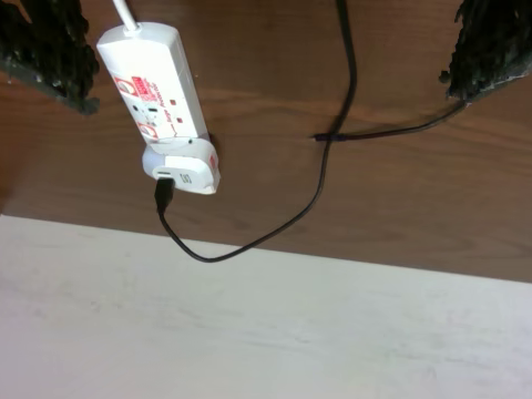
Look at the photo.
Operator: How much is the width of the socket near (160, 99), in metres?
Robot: 0.063 m
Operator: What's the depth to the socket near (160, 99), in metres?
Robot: 0.299 m
